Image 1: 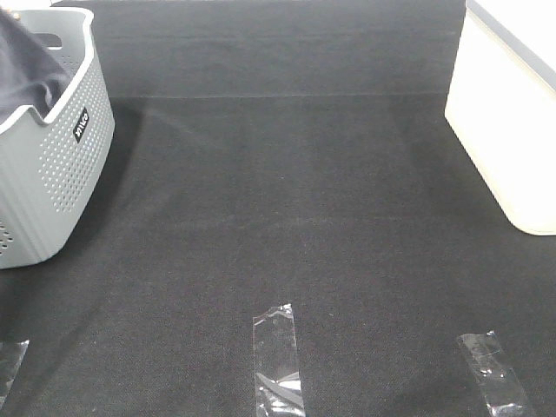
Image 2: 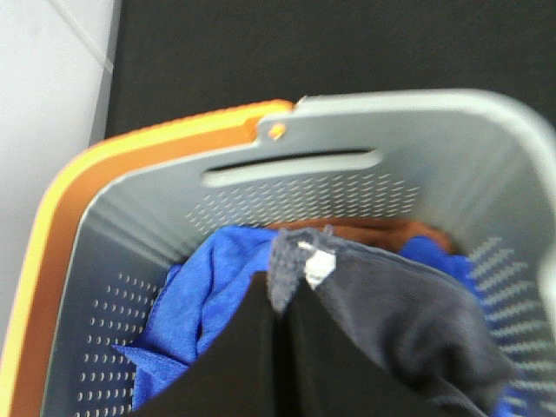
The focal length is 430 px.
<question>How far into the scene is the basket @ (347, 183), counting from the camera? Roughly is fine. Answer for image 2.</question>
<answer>30 centimeters</answer>
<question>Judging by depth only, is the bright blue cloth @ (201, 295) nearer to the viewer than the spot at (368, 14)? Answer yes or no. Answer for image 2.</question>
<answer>yes</answer>
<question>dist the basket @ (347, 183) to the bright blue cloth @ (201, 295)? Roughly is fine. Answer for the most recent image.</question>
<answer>13 centimeters</answer>
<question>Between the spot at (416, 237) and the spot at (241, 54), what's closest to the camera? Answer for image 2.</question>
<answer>the spot at (416, 237)</answer>
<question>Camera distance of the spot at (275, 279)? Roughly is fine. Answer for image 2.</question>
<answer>11 centimeters</answer>
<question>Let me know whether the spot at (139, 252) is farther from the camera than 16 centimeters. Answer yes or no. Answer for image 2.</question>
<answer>yes</answer>
